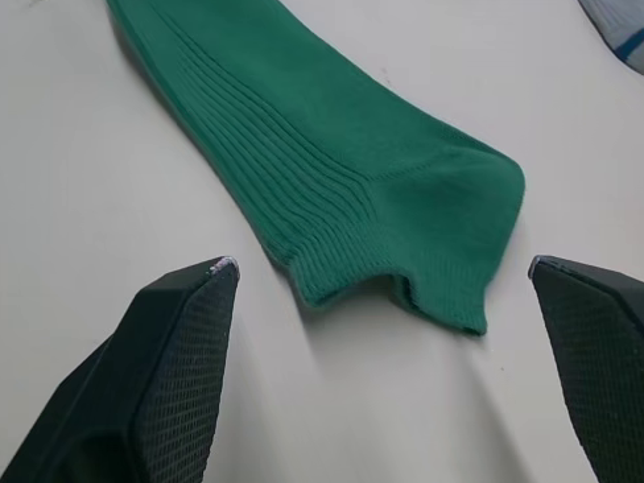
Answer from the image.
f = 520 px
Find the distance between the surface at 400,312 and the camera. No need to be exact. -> 0.15m
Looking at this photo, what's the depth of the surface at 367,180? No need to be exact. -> 0.17m
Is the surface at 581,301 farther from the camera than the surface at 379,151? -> no
